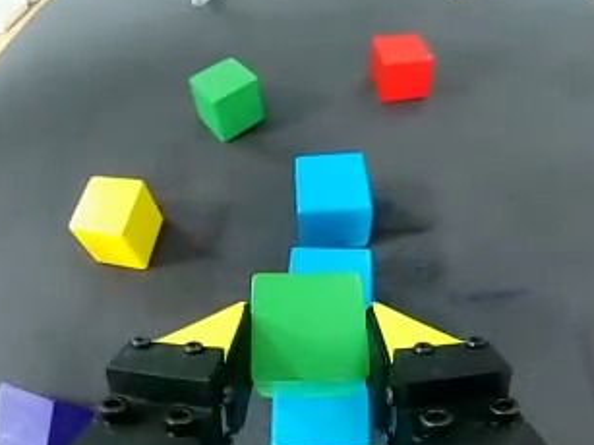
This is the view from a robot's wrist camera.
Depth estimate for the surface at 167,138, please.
23cm
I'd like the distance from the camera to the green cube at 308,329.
10cm
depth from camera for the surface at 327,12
30cm
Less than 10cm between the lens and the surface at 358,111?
no
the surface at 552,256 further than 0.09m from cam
yes
